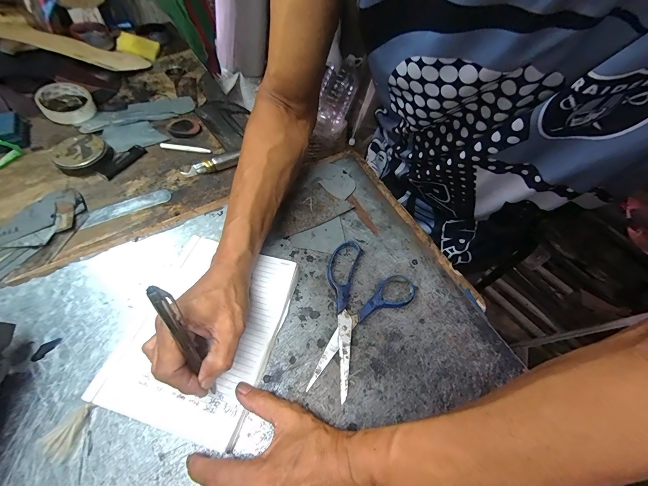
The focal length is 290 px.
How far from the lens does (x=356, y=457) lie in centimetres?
22.5

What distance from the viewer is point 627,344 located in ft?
0.544

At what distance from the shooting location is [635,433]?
140 millimetres

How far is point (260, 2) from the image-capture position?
1551 millimetres

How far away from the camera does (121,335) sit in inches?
12.21

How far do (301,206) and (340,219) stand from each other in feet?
0.196

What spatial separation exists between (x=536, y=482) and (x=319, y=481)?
5.80 inches

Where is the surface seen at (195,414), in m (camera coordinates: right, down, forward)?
(-0.123, 0.164, 0.273)

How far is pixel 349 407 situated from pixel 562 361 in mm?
190

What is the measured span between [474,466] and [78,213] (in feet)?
1.773

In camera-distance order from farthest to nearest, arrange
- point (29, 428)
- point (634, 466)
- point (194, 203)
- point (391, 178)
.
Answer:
point (391, 178) → point (194, 203) → point (29, 428) → point (634, 466)

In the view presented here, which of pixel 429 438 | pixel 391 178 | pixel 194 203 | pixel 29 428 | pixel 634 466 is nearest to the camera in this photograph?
pixel 634 466

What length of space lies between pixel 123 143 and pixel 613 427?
0.665m

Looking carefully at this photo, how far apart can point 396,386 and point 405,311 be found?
8.4 cm

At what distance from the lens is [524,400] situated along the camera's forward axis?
0.573 ft

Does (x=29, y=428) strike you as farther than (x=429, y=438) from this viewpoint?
Yes

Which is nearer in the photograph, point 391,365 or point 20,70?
point 391,365

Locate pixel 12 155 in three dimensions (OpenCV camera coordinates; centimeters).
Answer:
(-50.4, -14.1, 46.4)

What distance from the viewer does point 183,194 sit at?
0.453 m

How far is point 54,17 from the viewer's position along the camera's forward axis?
662 mm

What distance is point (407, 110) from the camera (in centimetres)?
28.3

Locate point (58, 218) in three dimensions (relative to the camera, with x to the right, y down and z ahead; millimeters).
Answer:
(-374, -35, 404)
